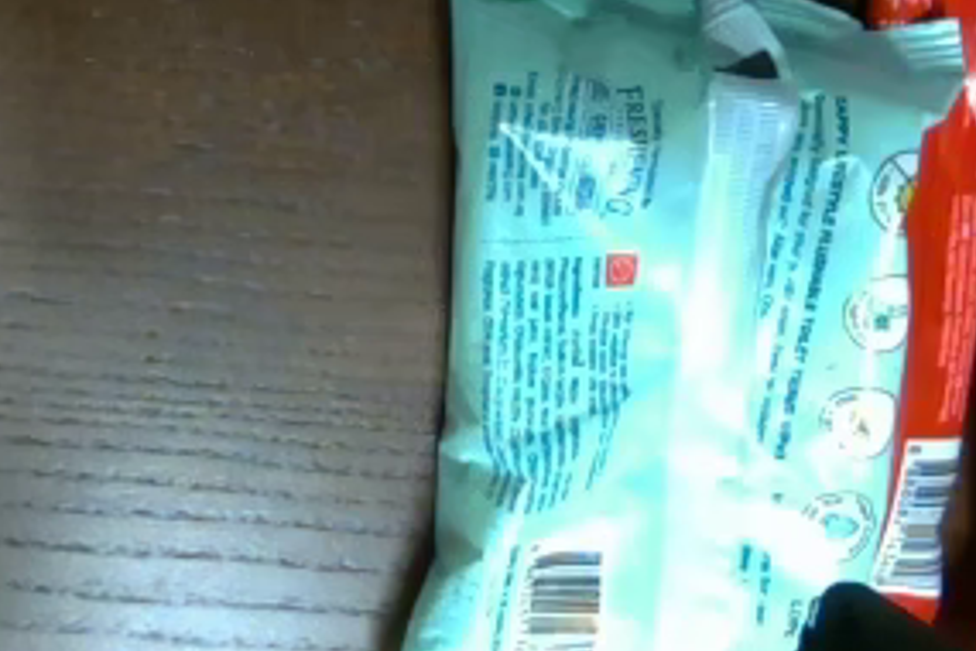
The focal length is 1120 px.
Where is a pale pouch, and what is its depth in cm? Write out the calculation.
Pixel: (621, 142)
Edge pixels: (451, 333), (746, 369)
Size in pixels = sqrt((746 - 451)^2 + (369 - 333)^2) = 297 px
Physical size: about 4.6 cm
Depth = focal length * physical size / size in pixels = 1120 * 4.6 / 297 = 17.3 cm
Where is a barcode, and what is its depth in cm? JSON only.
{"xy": [559, 594], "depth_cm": 17.9}
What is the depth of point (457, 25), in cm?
16.4
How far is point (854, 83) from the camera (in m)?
0.16
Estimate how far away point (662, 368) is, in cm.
17.0
